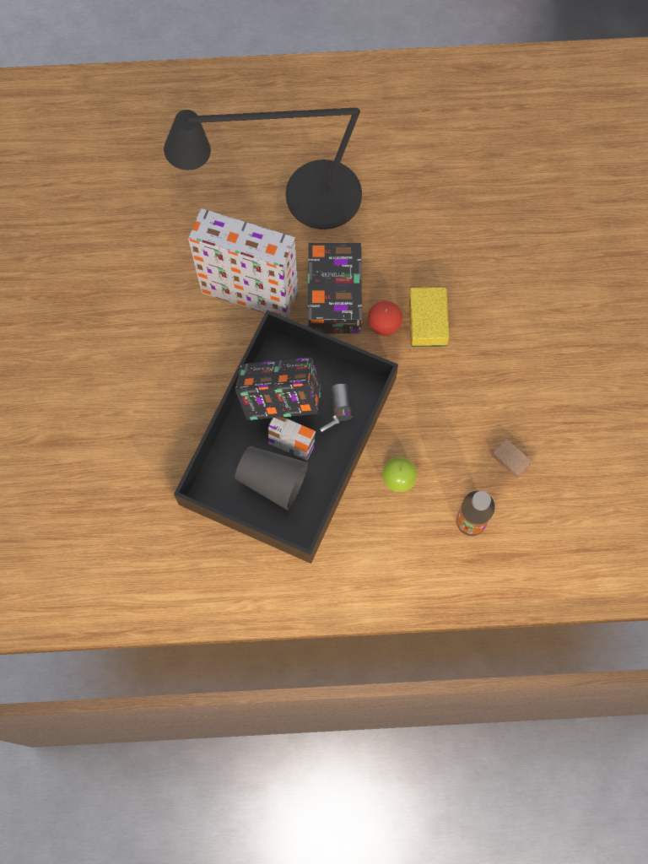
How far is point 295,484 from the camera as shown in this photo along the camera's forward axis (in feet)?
6.936

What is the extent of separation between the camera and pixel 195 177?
7.596ft

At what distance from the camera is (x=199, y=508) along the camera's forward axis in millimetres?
2055

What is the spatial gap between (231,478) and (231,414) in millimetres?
122

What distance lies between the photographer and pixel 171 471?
213.2 cm

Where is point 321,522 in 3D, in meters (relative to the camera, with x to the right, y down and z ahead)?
(-0.005, 0.161, 2.098)

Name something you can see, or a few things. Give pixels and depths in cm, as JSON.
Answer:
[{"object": "battery", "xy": [341, 402], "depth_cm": 213.3}, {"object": "box", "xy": [291, 437], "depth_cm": 207.0}]

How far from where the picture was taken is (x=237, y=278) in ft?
6.942

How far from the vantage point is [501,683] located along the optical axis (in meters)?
1.911

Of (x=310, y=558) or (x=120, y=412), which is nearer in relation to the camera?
(x=310, y=558)

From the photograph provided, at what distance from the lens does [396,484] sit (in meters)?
2.073

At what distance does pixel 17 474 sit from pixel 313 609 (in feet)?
1.930

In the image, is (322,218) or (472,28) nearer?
(322,218)

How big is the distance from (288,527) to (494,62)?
104.6 cm

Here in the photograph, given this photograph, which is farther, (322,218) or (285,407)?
(322,218)

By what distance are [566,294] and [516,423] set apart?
278 mm

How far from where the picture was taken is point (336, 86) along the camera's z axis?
93.58 inches

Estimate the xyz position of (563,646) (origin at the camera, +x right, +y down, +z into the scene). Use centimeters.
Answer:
(55.2, 49.6, 272.7)
